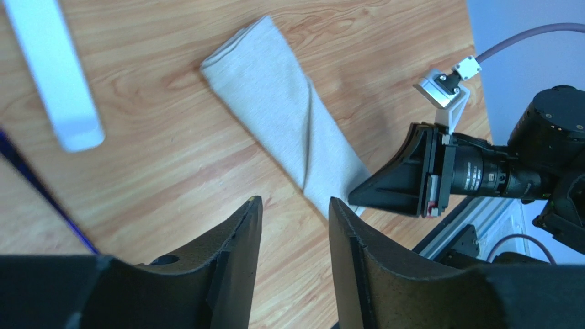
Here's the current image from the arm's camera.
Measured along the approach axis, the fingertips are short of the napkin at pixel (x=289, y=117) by 0.17 m.
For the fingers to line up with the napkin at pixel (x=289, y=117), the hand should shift 0.01 m to the left.
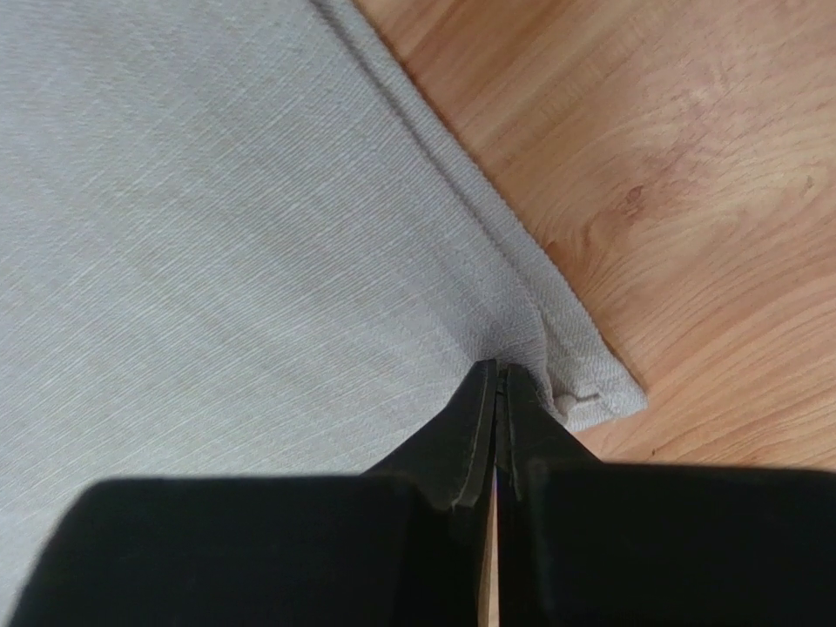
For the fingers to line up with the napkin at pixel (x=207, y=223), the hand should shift 0.07 m to the left.
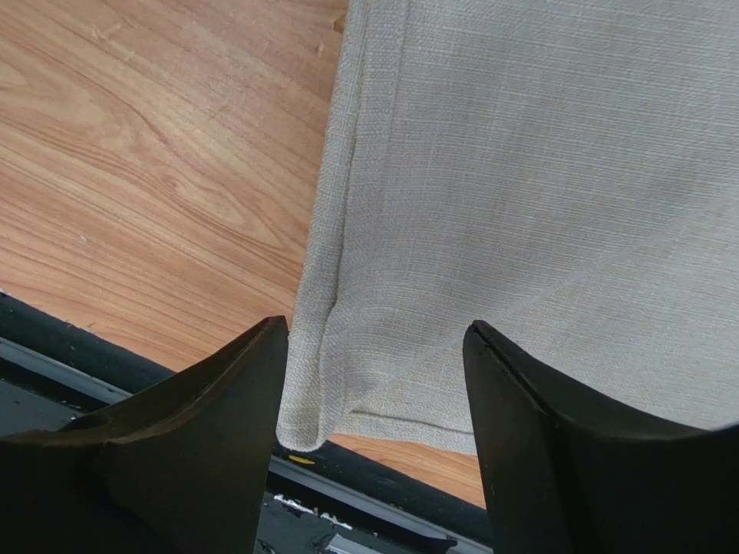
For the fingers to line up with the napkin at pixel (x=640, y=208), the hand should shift 0.09 m to the right.
